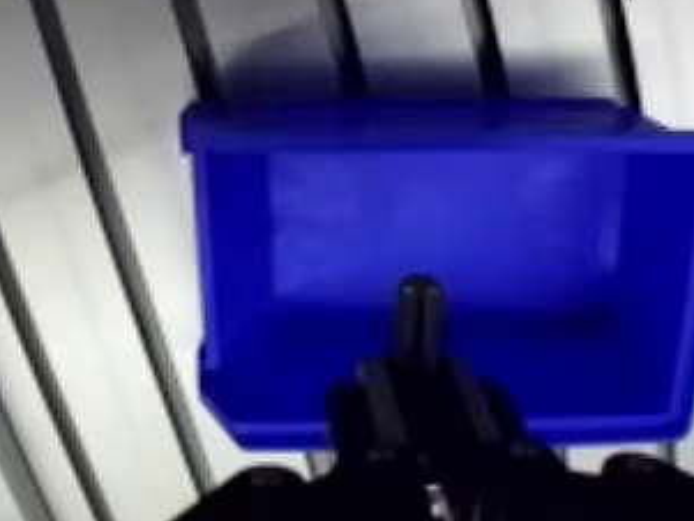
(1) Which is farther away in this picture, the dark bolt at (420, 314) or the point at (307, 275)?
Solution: the point at (307, 275)
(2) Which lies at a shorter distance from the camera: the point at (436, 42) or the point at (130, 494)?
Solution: the point at (436, 42)
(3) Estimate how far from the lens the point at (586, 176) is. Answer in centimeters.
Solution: 32.5cm
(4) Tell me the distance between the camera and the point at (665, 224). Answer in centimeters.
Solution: 28.8cm
